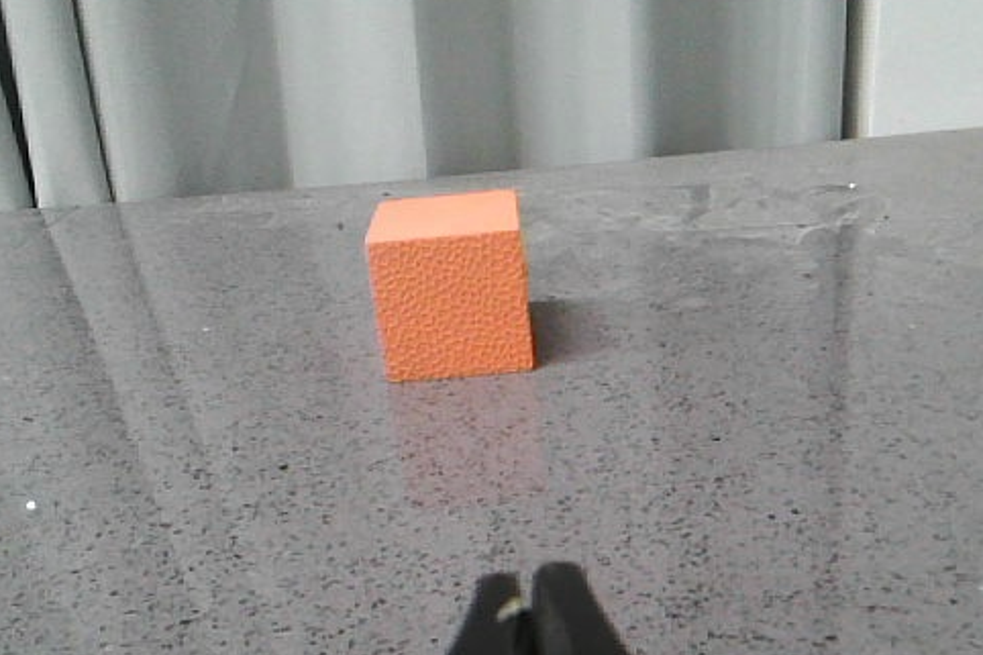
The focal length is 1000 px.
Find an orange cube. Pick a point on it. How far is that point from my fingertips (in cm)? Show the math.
Where the fingertips would meet: pixel (551, 646), depth ≈ 11.7 cm
Orange cube: pixel (451, 286), depth ≈ 38.7 cm
Ahead = object depth - fingertip depth = 38.7 - 11.7 = 27.0 cm
Right of the fingertips ≈ -3.2 cm
Down from the fingertips ≈ -6.4 cm
Straight-line distance = √(ahead² + right² + down²) = √(27.0² + (-3.2)² + (-6.4)²) = 27.9 cm
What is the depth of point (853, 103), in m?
0.711
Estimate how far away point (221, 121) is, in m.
0.710
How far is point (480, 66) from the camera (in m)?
0.689
